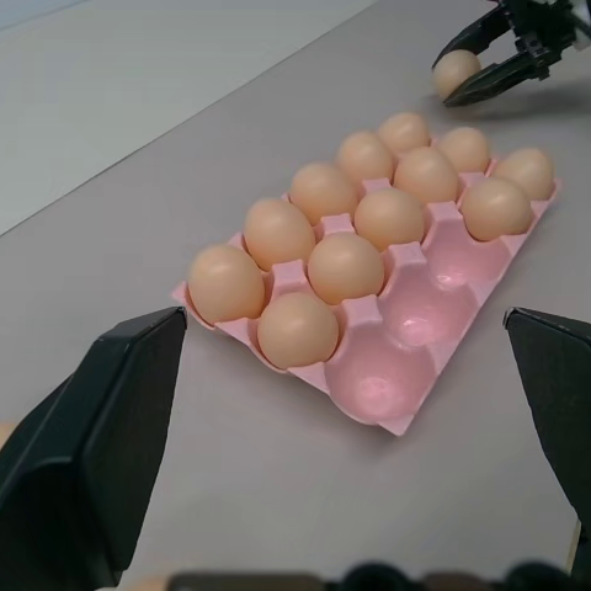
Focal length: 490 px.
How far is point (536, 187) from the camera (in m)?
0.296
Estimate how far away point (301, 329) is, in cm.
21.2
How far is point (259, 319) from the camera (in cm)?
23.8
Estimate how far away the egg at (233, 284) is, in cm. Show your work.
Real span ≈ 3.6 cm
Edge pixels: (188, 284), (264, 284)
Apparent span = 264 - 188 = 76 px
Depth = focal length × real span / apparent span = 490 × 3.6 / 76 = 23.2 cm
